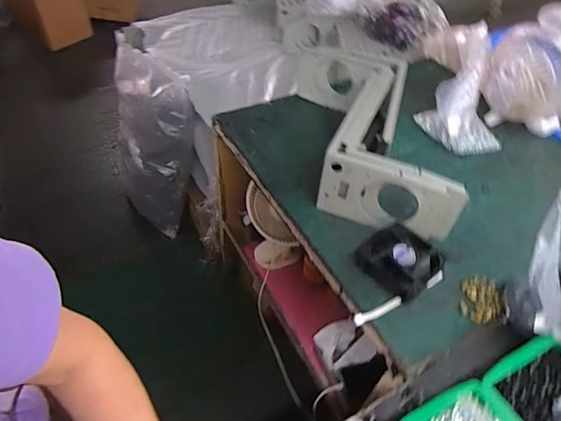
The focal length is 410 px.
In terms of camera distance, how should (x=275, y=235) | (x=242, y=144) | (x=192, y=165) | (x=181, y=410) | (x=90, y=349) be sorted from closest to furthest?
(x=90, y=349)
(x=242, y=144)
(x=275, y=235)
(x=181, y=410)
(x=192, y=165)

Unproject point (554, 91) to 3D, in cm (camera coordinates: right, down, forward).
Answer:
(69.6, -30.3, 104.3)

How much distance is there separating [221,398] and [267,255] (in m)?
0.560

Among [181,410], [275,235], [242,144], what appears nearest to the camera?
[242,144]

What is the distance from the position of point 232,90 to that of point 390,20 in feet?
2.107

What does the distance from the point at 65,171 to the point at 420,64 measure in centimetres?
183.7

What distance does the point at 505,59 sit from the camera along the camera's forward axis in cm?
107.4

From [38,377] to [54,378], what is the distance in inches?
0.52

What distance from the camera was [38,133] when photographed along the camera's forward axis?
215.2 cm

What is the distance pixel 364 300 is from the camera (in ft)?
2.454

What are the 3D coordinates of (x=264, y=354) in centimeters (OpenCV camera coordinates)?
(-5.7, 52.5, 149.5)

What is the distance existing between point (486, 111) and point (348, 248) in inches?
26.79

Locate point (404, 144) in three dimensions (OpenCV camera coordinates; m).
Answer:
(0.319, -0.169, 1.054)

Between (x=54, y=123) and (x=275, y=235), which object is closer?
(x=275, y=235)

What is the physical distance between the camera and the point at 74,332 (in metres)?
0.398

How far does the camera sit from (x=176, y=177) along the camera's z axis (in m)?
1.704

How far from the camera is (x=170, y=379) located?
148.2cm

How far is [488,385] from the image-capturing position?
589mm

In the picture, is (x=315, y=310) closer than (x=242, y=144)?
No

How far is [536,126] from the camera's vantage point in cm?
112.0

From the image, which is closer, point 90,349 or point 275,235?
point 90,349

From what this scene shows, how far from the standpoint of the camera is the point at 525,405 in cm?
59.6

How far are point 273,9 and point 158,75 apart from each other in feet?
2.324
